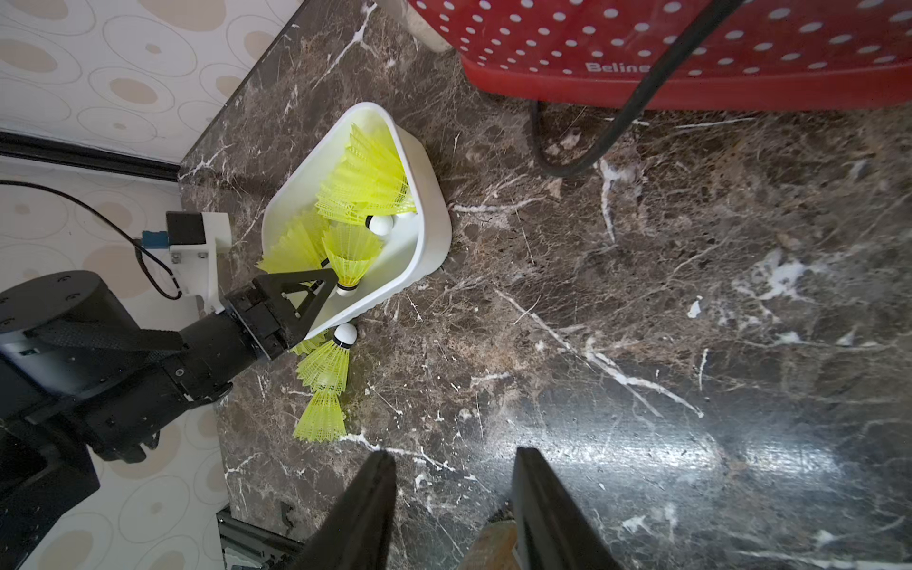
> Which answer, left or right, is the mistaken side of the gripper where the shuttlecock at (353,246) sits in the camera view?
Right
> Would a leftward sideways sweep of the gripper, in the camera's view, be the direction that could clip the shuttlecock?
Yes
> Which way should the wrist camera pan, left or right, to bring the red basket at (793,54) to the middle of the image?
Right
> For someone facing the lens head-on, which arm, right or left, could reach the red basket at (793,54) without crossing their body?
Left
